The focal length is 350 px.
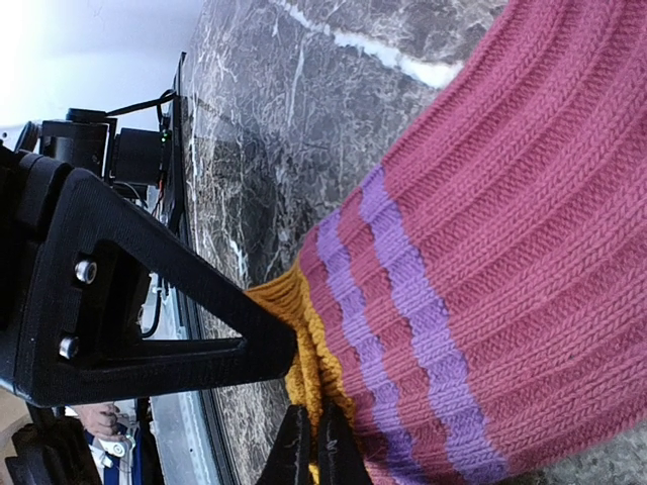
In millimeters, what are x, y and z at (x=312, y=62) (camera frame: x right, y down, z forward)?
(0, -69, 119)

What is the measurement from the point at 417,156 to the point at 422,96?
0.019m

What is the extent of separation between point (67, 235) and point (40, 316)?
0.87 inches

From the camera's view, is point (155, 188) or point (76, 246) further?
point (155, 188)

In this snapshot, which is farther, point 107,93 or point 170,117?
point 107,93

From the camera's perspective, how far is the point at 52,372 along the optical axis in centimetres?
6.7

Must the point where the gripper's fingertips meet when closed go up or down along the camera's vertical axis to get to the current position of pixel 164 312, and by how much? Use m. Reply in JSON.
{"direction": "down", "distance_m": 0.026}

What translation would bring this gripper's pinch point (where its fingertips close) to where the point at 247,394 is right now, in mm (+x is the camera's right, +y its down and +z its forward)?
(-34, 24, 67)

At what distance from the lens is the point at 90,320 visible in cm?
8.1

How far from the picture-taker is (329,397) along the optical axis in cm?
9.1

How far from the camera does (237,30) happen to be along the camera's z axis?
8.35 inches

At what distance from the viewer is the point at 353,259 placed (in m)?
0.086

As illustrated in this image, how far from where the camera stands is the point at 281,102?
14.0 cm

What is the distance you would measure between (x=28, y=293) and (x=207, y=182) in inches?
6.94

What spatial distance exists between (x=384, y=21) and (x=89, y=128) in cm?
31.1

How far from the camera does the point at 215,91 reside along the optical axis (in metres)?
0.239

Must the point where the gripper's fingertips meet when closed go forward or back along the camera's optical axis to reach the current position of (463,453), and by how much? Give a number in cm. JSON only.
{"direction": "back", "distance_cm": 4.1}

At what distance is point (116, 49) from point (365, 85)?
20.48 inches

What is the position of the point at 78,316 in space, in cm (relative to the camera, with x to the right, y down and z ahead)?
(-6.4, 2.0, 7.8)

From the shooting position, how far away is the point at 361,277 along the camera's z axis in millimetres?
83

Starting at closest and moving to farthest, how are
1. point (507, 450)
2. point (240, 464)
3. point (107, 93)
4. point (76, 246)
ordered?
point (507, 450) → point (76, 246) → point (240, 464) → point (107, 93)

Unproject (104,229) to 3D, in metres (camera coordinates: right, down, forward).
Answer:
(-0.053, -0.003, 0.077)

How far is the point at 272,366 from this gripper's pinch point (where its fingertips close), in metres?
0.021

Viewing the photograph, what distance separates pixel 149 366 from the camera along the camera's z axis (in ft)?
0.266

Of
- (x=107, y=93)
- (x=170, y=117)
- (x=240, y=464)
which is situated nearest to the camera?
(x=240, y=464)

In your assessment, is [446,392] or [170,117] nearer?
[446,392]

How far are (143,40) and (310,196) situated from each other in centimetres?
49.6
